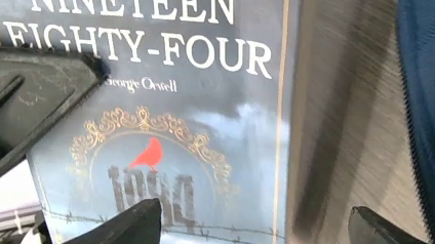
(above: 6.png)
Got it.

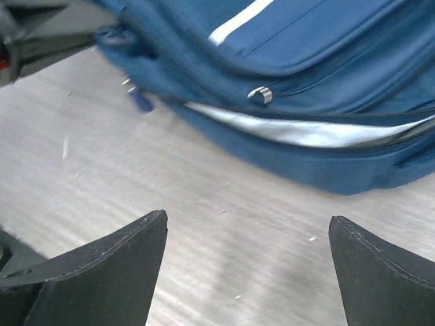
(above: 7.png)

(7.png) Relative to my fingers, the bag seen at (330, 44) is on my right.
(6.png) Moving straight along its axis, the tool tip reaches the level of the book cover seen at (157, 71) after 60 mm.
